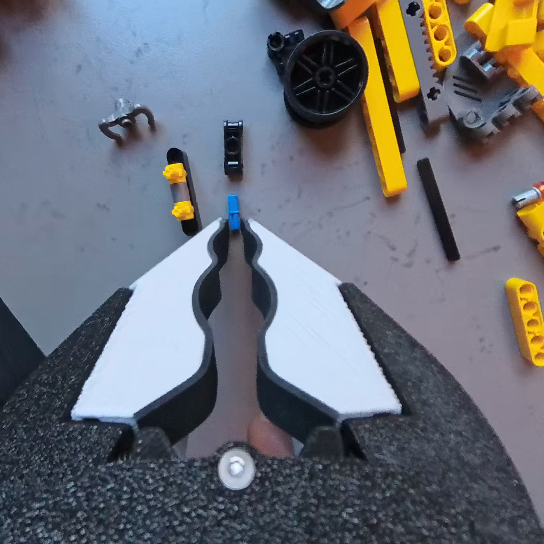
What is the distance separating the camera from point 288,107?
0.452 ft

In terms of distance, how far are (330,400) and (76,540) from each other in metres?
0.05

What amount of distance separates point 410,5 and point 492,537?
0.533 feet

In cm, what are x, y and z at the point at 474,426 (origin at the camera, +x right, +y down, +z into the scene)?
(3.7, 2.8, 6.8)

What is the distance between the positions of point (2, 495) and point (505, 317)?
7.41 inches

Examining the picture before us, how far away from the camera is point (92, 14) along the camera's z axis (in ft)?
0.44

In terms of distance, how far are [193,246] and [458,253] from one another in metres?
0.12

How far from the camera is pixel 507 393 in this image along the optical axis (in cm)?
17.4

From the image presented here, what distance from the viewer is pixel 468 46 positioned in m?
0.14

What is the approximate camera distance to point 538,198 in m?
0.15

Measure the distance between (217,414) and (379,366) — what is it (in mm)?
127

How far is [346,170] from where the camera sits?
0.492 ft

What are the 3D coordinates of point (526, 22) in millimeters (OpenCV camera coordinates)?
(89, -89, 123)

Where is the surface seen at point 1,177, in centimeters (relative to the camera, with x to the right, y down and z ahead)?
(-13.5, -4.8, 14.9)

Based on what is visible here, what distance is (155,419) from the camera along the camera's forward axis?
0.208 ft

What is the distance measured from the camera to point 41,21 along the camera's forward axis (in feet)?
0.44

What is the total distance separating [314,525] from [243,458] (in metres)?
0.01

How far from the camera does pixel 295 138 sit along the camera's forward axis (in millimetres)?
146
